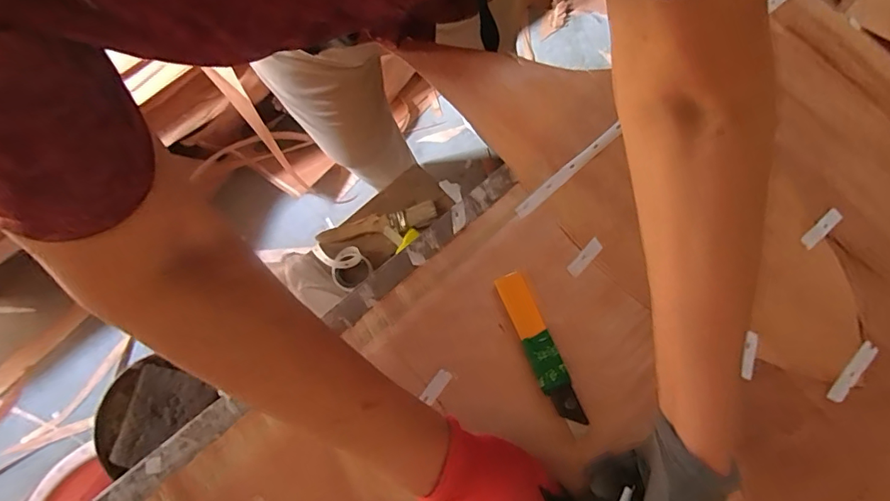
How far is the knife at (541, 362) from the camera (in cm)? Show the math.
Edge pixels: (505, 275), (579, 433)
Real size across the line of sight ≈ 16.3 cm
Size in the image = √((579 − 505)² + (433 − 275)²) = 174 px
Focal length ≈ 480 px
Distance from the camera = focal length × real size / size in the image = 480 × 16.3 / 174 = 45.0 cm
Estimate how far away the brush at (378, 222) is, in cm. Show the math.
Edge pixels: (317, 241), (438, 216)
Real size across the line of sight ≈ 17.7 cm
Size in the image = √((438 − 317)² + (241 − 216)²) = 124 px
Distance from the camera = focal length × real size / size in the image = 480 × 17.7 / 124 = 68.5 cm
